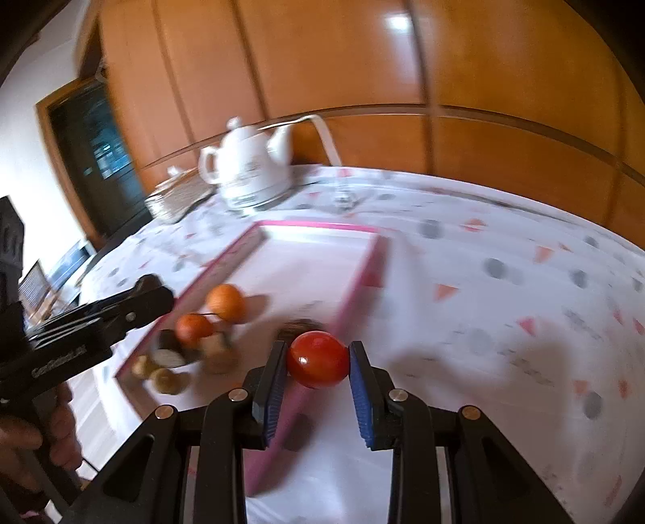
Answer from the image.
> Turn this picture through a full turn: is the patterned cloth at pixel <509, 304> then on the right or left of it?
Right
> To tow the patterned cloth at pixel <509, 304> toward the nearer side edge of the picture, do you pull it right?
Yes
